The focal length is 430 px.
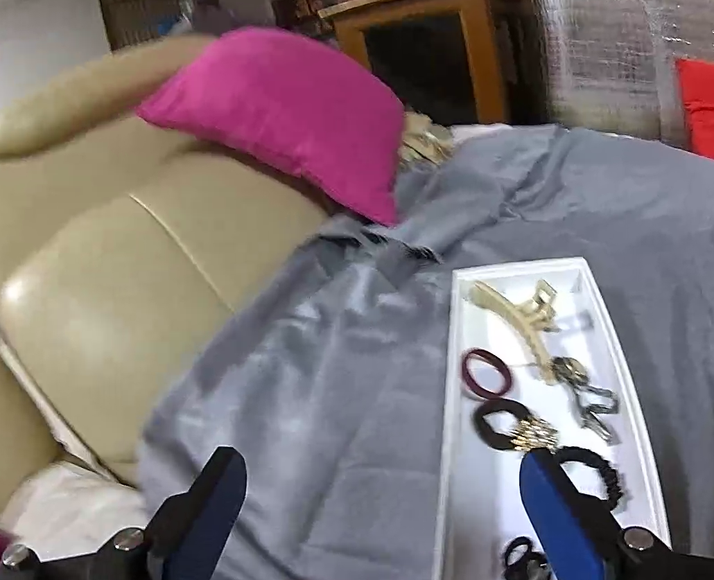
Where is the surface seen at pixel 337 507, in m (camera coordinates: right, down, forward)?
(-0.016, 0.162, 0.289)

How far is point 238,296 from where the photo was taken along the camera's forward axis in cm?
50.4

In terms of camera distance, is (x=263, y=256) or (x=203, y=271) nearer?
(x=203, y=271)

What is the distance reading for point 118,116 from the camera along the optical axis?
56.0cm

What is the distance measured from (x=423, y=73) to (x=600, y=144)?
507 mm

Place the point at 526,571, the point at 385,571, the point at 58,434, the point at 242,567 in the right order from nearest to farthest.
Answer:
the point at 526,571
the point at 385,571
the point at 242,567
the point at 58,434

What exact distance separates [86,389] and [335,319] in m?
0.305

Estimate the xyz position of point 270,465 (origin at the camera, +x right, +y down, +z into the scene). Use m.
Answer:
(-0.075, 0.146, 0.332)

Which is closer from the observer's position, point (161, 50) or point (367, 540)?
point (367, 540)

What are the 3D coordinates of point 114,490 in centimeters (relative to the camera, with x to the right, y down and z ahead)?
(-27.6, 21.3, 37.9)

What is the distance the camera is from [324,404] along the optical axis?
1.211ft

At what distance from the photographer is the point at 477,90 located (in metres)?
0.919

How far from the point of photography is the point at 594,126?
98.7cm

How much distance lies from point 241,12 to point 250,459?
5834mm

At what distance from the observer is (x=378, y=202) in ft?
1.910

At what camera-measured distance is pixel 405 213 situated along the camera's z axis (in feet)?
1.980

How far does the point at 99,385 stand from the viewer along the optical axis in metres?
0.406

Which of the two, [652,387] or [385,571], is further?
[652,387]

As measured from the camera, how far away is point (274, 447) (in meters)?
0.346

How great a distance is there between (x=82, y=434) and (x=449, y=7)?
42.01 inches

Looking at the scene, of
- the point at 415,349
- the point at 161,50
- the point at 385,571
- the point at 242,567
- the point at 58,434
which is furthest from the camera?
the point at 161,50

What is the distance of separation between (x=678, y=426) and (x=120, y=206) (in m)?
0.635

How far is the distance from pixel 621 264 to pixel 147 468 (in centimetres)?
56.0
